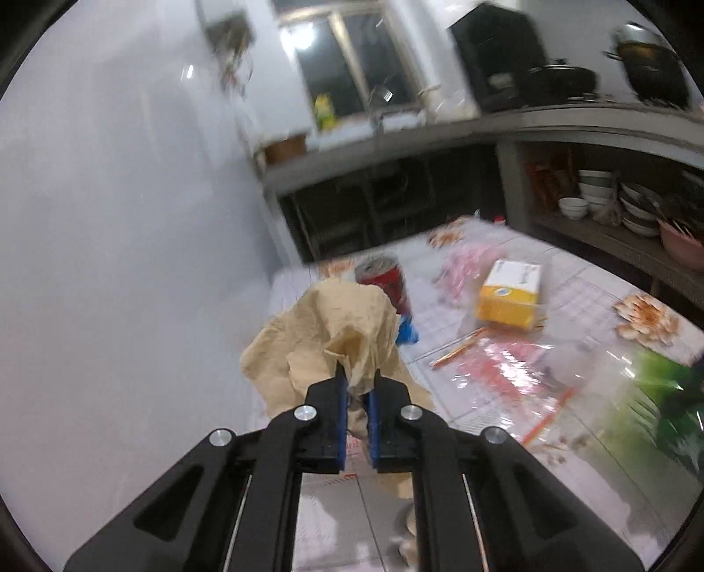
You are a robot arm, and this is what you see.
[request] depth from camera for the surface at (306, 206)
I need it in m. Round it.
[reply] 1.48 m
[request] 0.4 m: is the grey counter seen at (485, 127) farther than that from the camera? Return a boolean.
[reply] True
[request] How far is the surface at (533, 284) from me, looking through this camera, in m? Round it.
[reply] 0.30 m
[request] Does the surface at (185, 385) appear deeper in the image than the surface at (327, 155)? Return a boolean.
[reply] False
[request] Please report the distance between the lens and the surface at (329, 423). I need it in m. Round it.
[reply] 0.08 m
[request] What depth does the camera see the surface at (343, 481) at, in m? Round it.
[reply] 0.20 m
